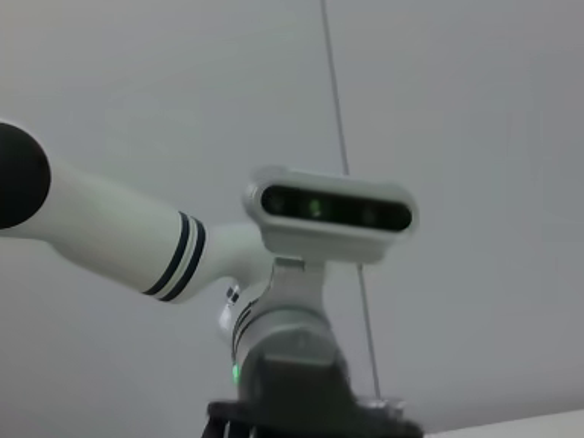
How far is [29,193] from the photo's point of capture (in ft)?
1.619

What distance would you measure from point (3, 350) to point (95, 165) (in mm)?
201

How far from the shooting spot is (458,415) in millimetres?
957

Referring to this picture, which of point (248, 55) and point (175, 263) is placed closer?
point (175, 263)

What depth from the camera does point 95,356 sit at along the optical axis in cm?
92.0

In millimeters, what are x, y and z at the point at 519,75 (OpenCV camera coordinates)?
(228, -144, 915)

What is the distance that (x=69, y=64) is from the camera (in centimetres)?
88.2

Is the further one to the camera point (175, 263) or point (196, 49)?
point (196, 49)

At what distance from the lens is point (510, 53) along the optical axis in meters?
0.911

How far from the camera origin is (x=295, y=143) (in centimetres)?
90.8

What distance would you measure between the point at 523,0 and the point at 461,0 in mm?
63

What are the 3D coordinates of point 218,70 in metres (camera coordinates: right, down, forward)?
(-0.072, -0.145, 0.893)

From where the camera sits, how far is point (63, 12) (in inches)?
34.46

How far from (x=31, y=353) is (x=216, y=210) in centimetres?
22.8

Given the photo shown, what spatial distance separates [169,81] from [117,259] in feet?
1.244

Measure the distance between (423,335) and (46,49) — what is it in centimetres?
46.7

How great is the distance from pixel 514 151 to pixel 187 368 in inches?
15.53

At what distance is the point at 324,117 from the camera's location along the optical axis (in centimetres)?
90.6

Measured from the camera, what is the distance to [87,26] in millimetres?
879

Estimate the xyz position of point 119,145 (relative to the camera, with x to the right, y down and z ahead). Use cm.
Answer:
(-16.7, -7.2, 89.6)
